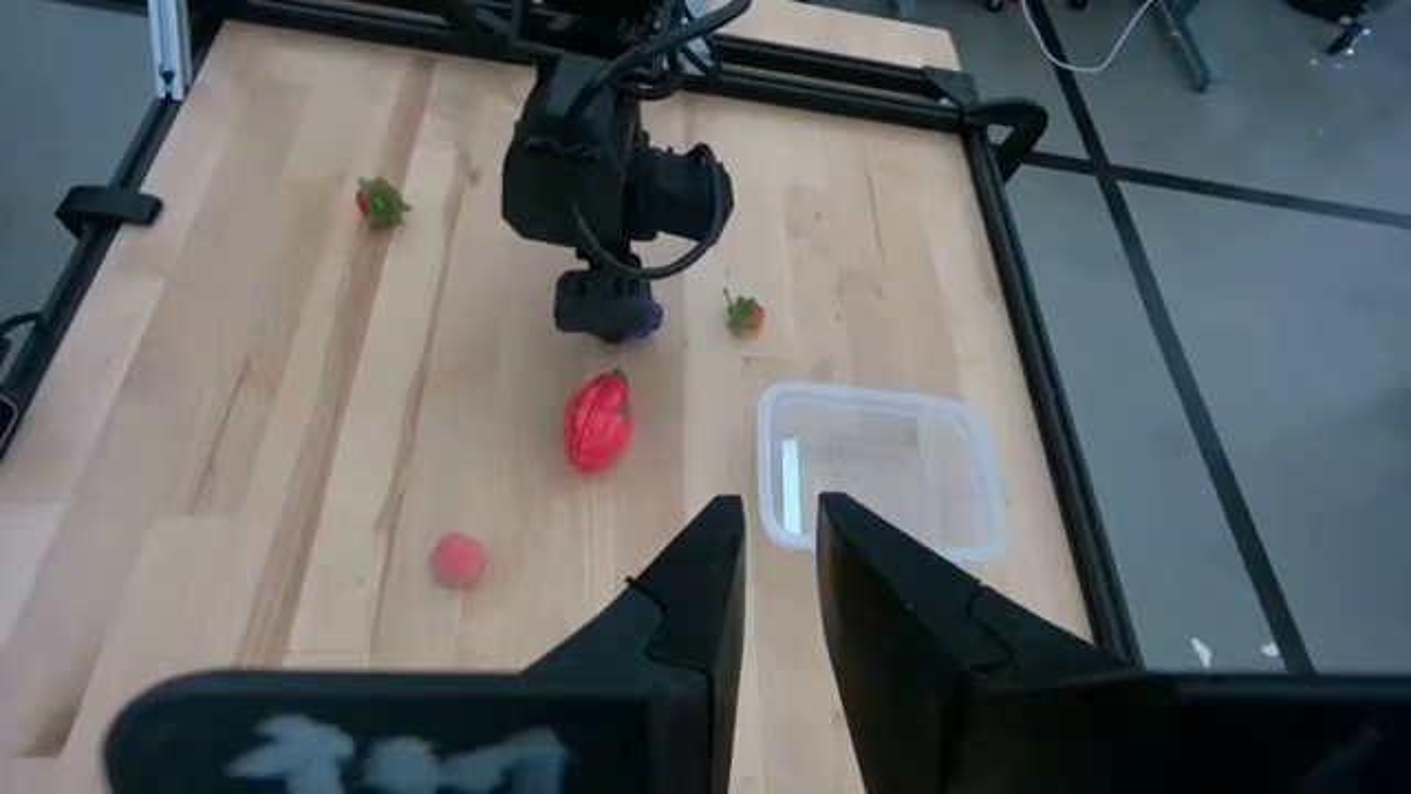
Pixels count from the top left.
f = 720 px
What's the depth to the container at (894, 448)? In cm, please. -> It's about 56 centimeters away.
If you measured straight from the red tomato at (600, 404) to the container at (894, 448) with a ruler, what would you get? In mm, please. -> That's roughly 235 millimeters.
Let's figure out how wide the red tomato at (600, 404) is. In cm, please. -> I'd say 4 centimeters.
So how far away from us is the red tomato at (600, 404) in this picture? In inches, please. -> The red tomato at (600, 404) sits about 19 inches away.
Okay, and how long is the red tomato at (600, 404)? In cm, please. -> close to 6 centimeters
